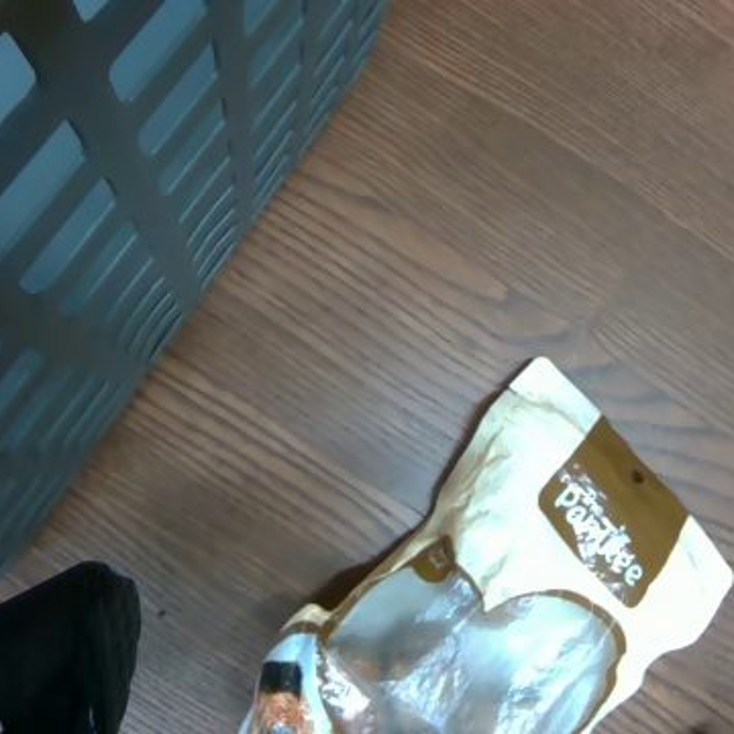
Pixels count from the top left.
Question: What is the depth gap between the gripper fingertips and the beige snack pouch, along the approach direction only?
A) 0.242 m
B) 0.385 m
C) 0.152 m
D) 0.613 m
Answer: C

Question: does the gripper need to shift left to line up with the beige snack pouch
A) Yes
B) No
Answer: B

